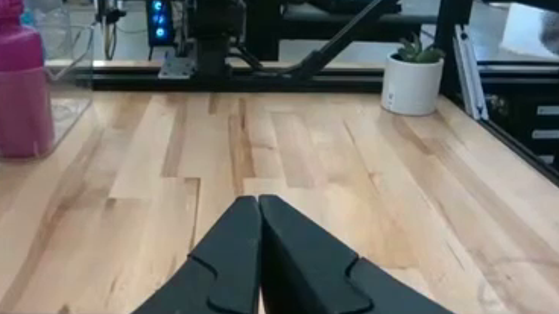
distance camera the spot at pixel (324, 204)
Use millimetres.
477 millimetres

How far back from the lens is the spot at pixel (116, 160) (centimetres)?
53 centimetres

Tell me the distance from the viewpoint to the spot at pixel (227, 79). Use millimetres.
759 millimetres

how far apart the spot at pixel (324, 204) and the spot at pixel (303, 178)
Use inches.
2 inches

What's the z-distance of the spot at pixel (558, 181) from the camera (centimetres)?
55 centimetres

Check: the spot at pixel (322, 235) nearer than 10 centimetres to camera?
yep

